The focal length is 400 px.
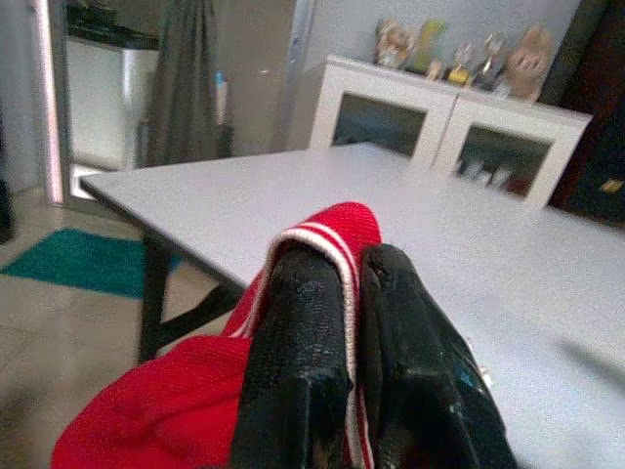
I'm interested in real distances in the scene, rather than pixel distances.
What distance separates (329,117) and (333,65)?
0.473 feet

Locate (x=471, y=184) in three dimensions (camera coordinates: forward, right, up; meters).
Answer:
(0.893, 0.353, 0.115)

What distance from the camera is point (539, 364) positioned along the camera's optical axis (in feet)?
1.081

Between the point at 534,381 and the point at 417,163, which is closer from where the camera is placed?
the point at 534,381

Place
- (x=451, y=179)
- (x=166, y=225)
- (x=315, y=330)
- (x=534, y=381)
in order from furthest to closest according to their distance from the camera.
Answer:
(x=451, y=179) > (x=166, y=225) > (x=534, y=381) > (x=315, y=330)

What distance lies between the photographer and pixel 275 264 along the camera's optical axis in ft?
0.270

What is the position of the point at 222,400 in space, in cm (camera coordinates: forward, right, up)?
(9.5, -2.3, -4.0)

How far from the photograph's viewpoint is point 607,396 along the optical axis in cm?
31.1

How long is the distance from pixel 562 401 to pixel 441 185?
1.933 ft

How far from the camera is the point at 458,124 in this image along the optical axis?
116.0 cm

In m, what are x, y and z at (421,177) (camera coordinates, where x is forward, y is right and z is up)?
(0.845, 0.226, 0.124)

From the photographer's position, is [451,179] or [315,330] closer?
[315,330]

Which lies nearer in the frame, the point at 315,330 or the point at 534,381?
the point at 315,330

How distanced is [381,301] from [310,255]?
17mm

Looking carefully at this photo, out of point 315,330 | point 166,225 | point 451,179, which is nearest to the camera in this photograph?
point 315,330

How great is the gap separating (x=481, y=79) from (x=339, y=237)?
1.265m

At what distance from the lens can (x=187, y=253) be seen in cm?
37.3

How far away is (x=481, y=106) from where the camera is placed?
3.718 ft

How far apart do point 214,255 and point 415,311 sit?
32.6 cm

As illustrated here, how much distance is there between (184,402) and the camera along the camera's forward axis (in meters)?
0.101

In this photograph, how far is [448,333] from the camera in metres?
0.067

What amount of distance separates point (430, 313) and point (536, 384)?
29.8 cm

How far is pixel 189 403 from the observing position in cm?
10.0
